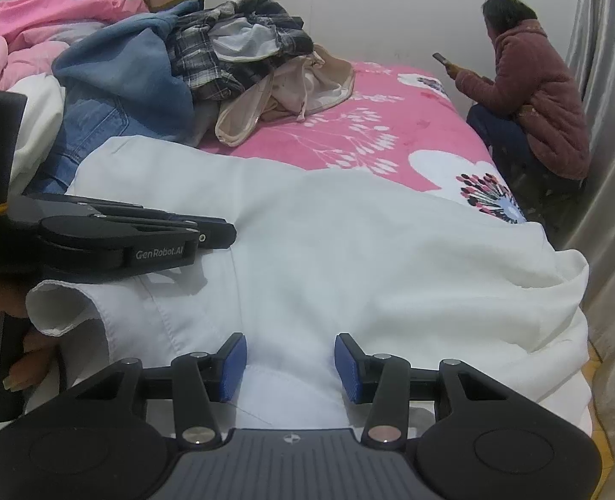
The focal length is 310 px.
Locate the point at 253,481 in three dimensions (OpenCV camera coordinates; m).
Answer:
(-0.008, 0.038, 0.042)

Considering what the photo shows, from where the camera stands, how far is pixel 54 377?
4.70 inches

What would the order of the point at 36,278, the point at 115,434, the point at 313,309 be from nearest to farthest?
the point at 115,434, the point at 36,278, the point at 313,309

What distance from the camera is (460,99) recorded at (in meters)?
1.373

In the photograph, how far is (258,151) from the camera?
318 mm

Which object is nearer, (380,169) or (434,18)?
(380,169)

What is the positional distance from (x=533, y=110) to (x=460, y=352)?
106.0cm

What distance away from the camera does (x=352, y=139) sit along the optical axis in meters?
0.349

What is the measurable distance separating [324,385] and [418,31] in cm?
163.7

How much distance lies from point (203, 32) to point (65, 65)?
177mm

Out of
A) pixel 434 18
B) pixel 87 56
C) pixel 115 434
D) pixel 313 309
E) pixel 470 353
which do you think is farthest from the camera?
pixel 434 18

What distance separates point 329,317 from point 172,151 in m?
0.204

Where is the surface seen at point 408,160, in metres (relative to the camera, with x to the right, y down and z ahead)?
(0.108, -0.096, 0.318)

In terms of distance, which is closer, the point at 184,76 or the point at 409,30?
the point at 184,76

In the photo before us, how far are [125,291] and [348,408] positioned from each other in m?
0.104

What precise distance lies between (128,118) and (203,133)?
0.086 meters

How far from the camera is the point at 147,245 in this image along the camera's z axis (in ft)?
0.417

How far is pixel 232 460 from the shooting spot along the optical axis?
0.046 metres

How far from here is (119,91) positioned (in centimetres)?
26.2

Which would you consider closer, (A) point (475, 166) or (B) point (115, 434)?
(B) point (115, 434)

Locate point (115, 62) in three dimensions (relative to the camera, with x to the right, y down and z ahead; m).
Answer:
(-0.207, -0.211, 0.258)

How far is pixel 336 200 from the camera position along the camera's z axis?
0.699 feet

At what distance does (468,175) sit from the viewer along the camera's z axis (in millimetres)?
305
